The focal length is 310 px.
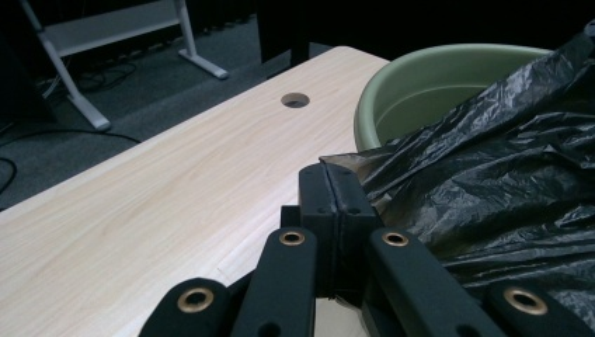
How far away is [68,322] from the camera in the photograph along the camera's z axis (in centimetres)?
27.2

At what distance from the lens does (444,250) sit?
9.9 cm

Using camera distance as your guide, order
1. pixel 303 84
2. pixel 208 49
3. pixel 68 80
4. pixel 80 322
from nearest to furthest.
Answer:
pixel 80 322
pixel 303 84
pixel 68 80
pixel 208 49

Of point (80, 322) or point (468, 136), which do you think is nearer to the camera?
point (468, 136)

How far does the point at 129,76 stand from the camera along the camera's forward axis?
1.943 m

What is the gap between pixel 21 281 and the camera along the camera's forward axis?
0.978 ft

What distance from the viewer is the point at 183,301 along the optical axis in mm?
56

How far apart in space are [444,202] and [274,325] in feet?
0.272

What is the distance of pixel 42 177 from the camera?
1365mm

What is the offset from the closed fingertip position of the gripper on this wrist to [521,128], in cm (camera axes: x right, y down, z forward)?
(10.4, -2.8, 4.0)

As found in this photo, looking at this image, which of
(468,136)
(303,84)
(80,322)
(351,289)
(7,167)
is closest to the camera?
(351,289)

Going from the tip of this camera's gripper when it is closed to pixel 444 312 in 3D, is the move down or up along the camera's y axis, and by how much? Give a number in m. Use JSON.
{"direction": "down", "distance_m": 0.017}

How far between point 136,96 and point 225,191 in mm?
1701

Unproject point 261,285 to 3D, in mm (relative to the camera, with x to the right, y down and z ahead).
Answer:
(-7, 22, 58)

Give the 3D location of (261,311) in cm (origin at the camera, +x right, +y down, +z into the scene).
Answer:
(-0.6, 2.5, 5.2)

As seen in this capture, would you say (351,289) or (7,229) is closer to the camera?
(351,289)

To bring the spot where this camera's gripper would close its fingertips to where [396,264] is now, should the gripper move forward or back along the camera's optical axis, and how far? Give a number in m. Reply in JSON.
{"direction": "back", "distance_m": 0.050}

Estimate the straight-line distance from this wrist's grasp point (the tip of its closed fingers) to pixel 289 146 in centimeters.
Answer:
33.5

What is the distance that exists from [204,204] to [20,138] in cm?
178.6

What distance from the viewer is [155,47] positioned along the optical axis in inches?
88.92

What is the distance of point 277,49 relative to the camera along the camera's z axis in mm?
1709

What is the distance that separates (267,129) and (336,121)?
111 millimetres

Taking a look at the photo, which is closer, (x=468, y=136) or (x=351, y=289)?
(x=351, y=289)

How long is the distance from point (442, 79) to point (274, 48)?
1.600 meters

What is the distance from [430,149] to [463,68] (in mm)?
136

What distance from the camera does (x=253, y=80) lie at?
1.890m

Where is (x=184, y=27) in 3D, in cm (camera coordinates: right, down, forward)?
(-72.5, -90.6, 194.2)
